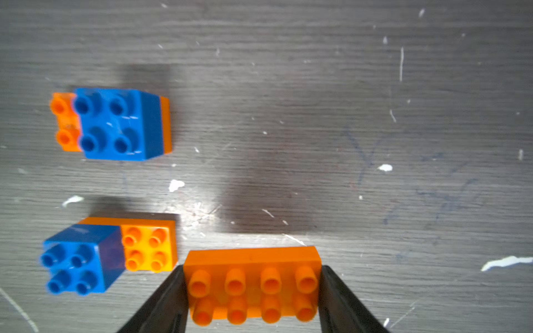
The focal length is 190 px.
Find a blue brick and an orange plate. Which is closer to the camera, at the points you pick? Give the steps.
Blue brick: at (82, 258), depth ≈ 10.2 cm
Orange plate: at (243, 283), depth ≈ 7.9 cm
Comparison: 7.9 < 10.2
Closer: orange plate
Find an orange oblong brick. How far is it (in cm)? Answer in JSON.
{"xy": [67, 135], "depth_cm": 10.9}
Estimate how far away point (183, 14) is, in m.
0.104
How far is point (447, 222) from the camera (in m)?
0.122
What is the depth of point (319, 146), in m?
0.116
